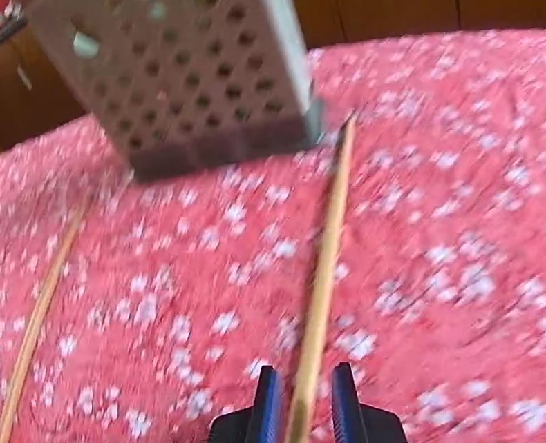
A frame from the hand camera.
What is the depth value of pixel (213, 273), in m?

It's 0.198 meters away.

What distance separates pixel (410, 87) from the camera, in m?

About 0.262 meters.

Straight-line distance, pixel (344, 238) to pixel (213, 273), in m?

Around 0.063 meters.

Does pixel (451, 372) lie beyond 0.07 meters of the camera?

Yes.

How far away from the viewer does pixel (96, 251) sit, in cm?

Close to 24.3 centimeters.

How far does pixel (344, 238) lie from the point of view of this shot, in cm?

I'd say 18.8 centimeters.

